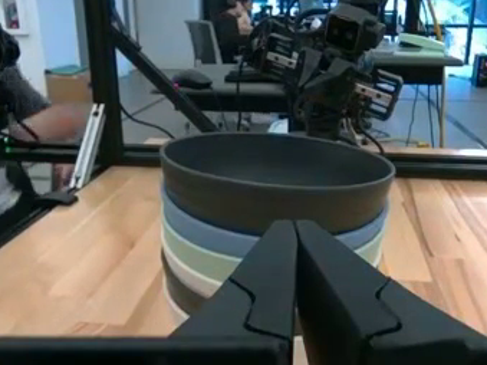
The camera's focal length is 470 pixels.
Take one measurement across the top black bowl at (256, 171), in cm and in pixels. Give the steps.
Real span ≈ 13.5 cm
Edges: (164, 183), (390, 183)
Span in the image = 390 - 164 = 226 px
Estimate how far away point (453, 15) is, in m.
5.213
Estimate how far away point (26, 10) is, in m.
4.945
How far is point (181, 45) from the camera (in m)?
5.725
